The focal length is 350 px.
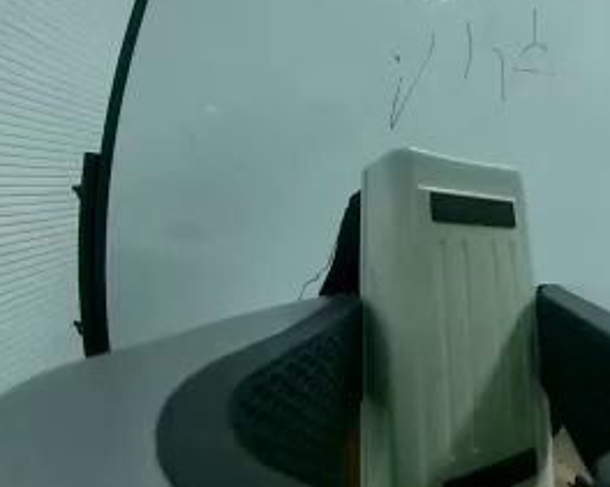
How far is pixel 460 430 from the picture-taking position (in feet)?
0.272

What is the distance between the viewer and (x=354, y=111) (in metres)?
0.500

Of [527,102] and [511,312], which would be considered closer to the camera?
[511,312]

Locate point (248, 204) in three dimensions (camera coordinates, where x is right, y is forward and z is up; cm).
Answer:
(-8.3, 53.3, 5.5)

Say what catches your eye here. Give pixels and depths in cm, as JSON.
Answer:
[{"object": "eraser", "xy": [444, 338], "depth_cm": 8.7}]

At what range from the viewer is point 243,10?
0.471 m

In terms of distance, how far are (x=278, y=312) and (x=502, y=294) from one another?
6.0 centimetres

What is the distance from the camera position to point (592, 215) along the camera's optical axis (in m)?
0.540

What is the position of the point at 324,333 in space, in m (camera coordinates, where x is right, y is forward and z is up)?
(0.004, 0.085, -0.021)

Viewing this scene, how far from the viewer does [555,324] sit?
0.079m

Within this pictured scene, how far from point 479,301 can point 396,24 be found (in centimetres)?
53.0

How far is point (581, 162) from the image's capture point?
0.516m

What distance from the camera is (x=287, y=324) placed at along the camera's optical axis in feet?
0.283

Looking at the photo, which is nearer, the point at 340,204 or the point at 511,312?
the point at 511,312

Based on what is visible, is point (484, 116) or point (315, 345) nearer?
point (315, 345)

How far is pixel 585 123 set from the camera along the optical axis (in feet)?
1.633

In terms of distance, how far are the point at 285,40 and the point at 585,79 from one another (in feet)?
1.925

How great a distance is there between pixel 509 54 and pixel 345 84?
308mm
